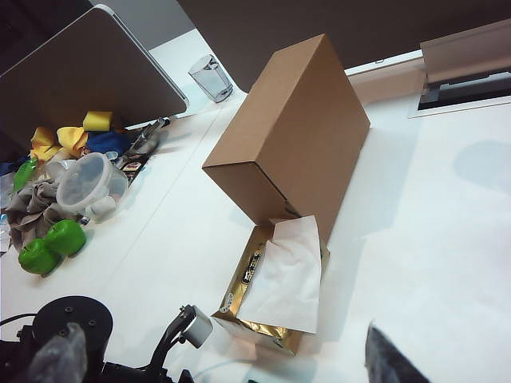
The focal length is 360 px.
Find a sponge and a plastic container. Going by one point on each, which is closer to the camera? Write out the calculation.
Sponge: pixel (98, 121), depth ≈ 110.3 cm
Plastic container: pixel (93, 185), depth ≈ 95.6 cm
Comparison: 95.6 < 110.3
Closer to the camera: plastic container
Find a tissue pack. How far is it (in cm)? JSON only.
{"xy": [284, 339], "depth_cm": 38.5}
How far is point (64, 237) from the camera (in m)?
0.846
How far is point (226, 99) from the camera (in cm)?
99.4
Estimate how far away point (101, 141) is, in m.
1.088
